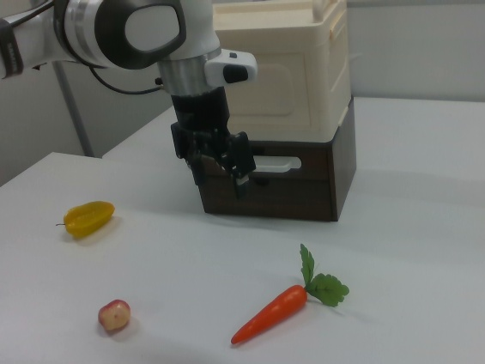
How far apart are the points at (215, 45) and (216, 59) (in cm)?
2.0
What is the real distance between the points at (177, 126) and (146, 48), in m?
0.204
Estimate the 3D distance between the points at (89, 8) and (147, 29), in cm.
6.6
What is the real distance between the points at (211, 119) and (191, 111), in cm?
2.9
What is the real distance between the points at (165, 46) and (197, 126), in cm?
13.1
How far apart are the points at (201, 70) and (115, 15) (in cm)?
13.5
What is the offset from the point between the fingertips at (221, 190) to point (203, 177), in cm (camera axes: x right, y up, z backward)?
-3.3, 2.1, -2.3
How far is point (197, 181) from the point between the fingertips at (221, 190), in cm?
4.6
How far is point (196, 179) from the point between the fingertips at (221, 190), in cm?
4.8
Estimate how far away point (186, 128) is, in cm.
72.7
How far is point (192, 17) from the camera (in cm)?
64.5
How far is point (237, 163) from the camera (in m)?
0.730
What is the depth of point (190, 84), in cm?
68.2
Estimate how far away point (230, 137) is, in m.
0.725
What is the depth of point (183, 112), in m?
0.715
